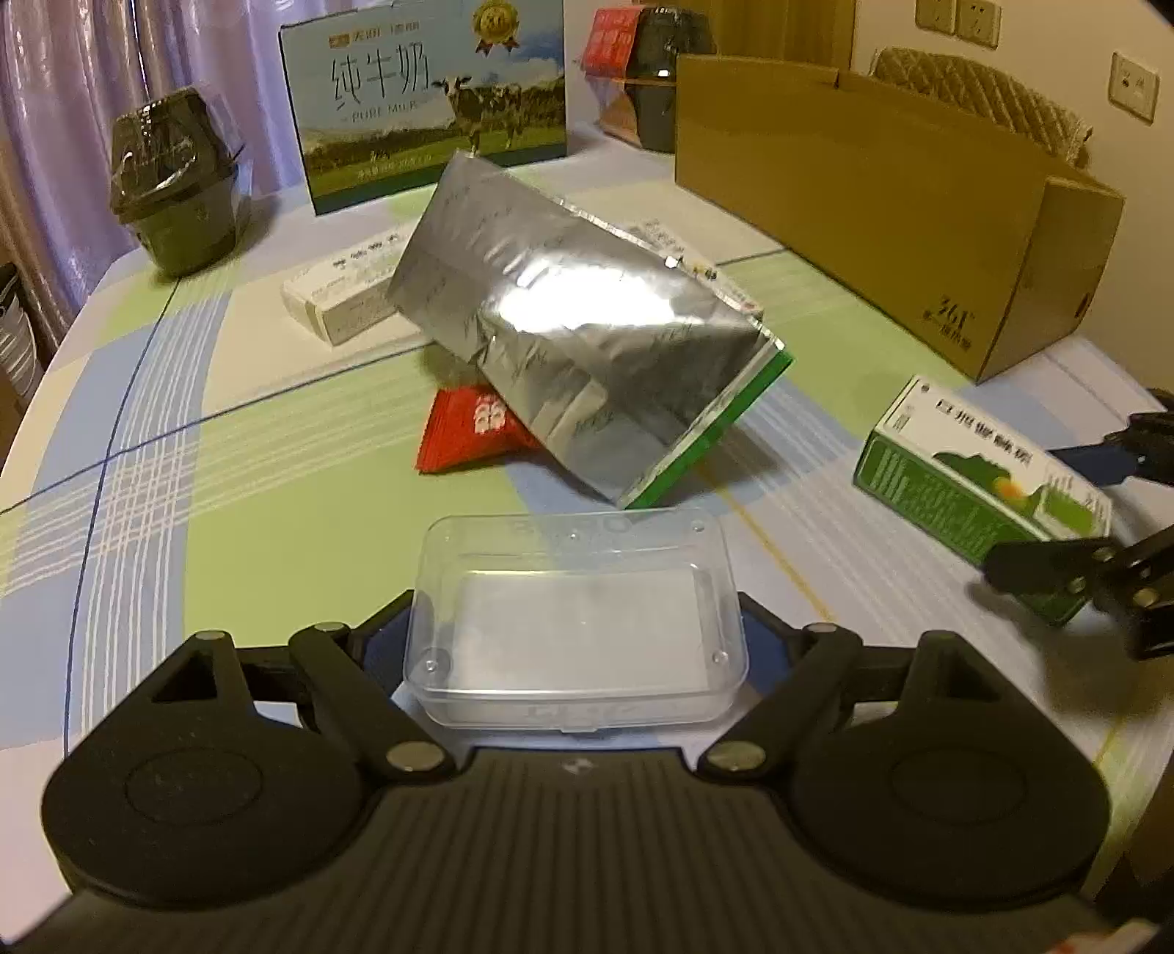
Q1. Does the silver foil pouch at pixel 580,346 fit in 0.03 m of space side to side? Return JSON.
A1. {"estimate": false}

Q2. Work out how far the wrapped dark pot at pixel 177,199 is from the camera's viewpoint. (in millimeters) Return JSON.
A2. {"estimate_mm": 331}

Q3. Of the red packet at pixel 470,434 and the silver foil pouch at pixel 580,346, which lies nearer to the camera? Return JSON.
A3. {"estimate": "silver foil pouch"}

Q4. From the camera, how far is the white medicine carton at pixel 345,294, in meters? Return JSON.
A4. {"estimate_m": 0.290}

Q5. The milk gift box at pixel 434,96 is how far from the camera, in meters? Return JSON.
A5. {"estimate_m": 0.427}

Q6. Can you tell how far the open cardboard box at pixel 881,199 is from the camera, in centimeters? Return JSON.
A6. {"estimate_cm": 26.1}

